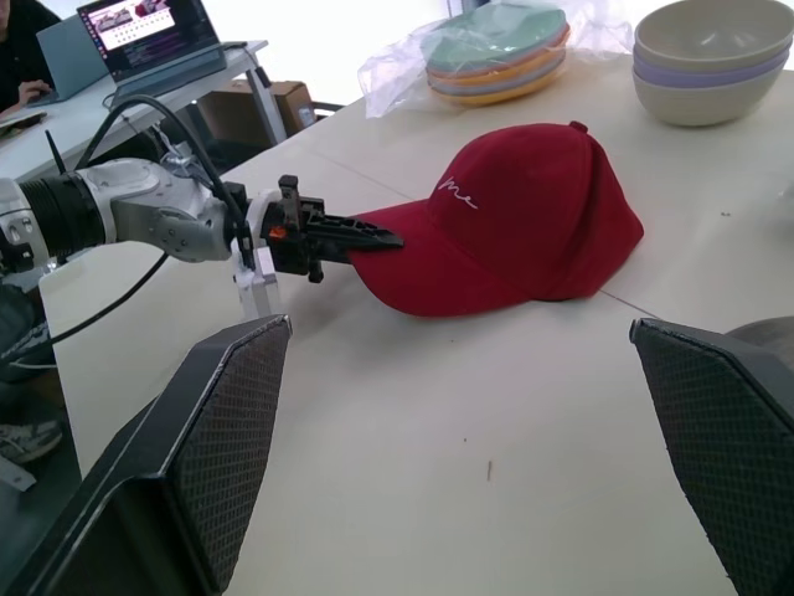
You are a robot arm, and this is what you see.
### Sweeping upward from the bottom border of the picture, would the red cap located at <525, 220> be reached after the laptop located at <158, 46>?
No

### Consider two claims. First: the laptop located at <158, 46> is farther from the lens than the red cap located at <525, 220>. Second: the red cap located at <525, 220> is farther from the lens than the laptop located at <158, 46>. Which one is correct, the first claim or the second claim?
The first claim

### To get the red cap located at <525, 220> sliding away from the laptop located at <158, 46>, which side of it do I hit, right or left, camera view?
Left

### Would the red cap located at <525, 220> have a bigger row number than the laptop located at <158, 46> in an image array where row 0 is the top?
Yes

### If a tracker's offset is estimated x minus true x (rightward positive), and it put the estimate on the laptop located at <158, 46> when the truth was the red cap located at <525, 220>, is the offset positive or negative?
Negative

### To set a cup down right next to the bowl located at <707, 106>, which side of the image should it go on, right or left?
Right

